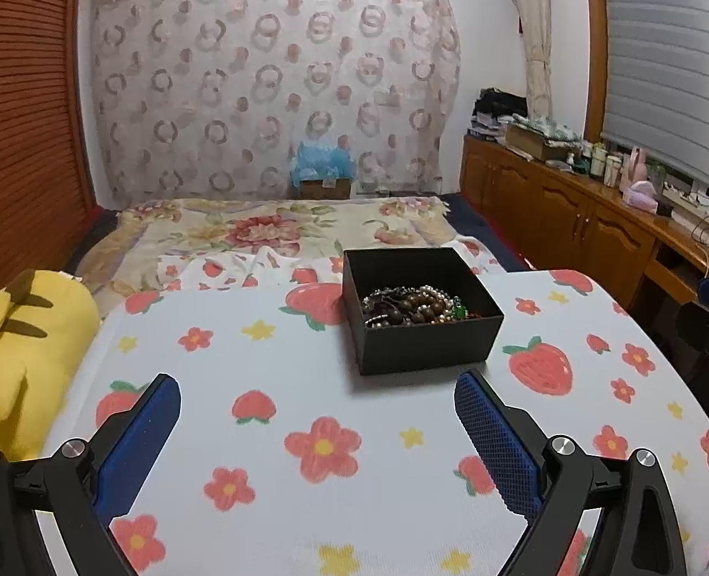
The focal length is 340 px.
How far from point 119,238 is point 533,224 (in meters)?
1.88

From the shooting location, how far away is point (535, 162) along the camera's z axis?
1.53 metres

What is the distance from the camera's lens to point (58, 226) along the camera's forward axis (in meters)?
0.76

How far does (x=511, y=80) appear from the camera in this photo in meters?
1.92

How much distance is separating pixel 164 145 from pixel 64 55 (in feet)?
3.76

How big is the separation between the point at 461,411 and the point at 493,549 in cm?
15.5

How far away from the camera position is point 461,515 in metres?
0.19

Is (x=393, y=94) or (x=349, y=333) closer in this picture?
(x=349, y=333)

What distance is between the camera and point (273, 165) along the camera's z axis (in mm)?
2002

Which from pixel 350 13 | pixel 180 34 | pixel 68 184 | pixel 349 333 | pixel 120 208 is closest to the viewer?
pixel 349 333

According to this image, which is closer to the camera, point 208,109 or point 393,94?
point 208,109

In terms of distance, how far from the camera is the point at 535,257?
1.65 metres

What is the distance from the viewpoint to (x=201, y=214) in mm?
1244

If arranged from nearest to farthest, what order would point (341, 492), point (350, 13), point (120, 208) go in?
point (341, 492) → point (350, 13) → point (120, 208)

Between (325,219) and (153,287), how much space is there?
2.258ft

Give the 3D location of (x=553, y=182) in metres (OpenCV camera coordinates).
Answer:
(1.000, -0.505, 1.441)

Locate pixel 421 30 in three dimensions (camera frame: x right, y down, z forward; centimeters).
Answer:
(46.4, -158.7, 167.0)

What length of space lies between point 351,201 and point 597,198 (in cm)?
111.1

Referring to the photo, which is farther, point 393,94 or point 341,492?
point 393,94

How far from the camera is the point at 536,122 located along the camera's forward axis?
1526 millimetres

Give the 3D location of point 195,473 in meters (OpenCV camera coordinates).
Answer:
(-0.110, 0.136, 0.201)

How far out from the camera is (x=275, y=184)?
206.6cm

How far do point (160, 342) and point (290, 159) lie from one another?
191.4 centimetres
